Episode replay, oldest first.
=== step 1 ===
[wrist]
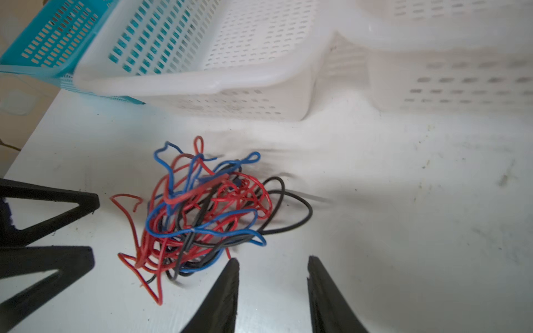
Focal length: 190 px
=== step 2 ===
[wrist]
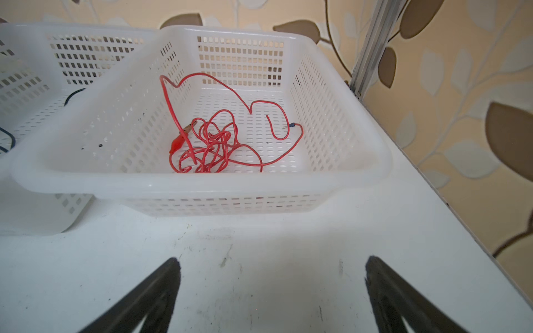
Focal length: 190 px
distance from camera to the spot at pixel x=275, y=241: 20 cm
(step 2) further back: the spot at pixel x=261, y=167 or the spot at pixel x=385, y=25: the spot at pixel x=385, y=25
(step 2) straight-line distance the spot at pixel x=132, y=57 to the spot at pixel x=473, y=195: 50 cm
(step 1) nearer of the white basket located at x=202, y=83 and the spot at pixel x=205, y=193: the white basket located at x=202, y=83
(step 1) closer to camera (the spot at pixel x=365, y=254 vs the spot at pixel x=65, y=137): the spot at pixel x=365, y=254
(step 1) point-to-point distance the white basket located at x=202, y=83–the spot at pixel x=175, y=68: 20 cm
